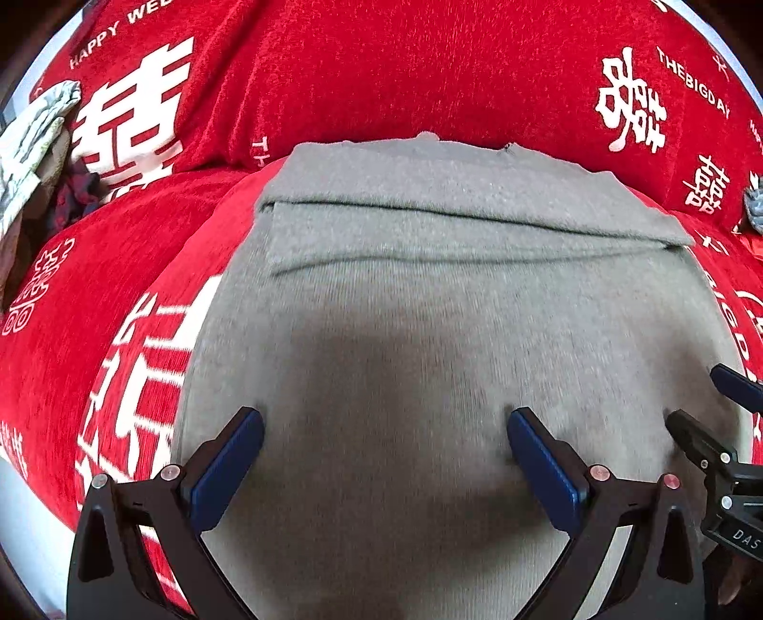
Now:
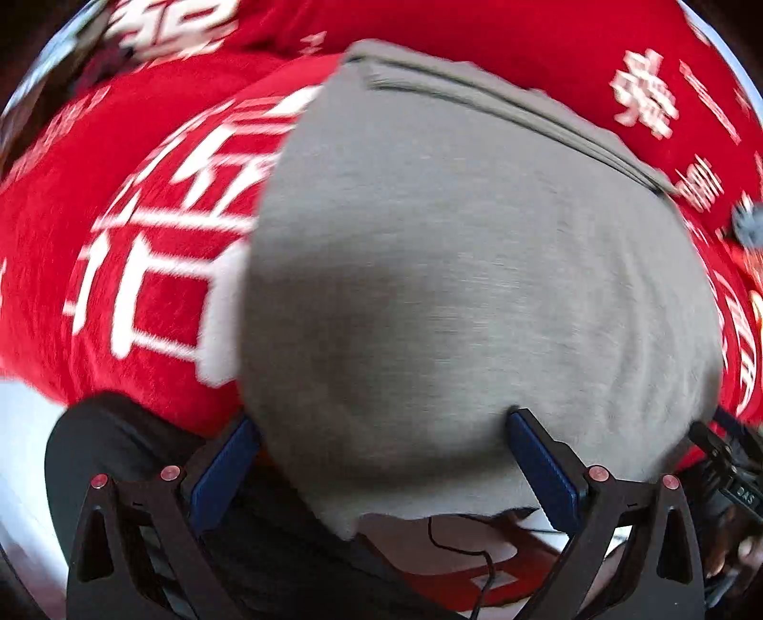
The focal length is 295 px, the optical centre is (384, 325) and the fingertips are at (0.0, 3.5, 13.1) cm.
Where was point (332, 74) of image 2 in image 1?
[249, 228]
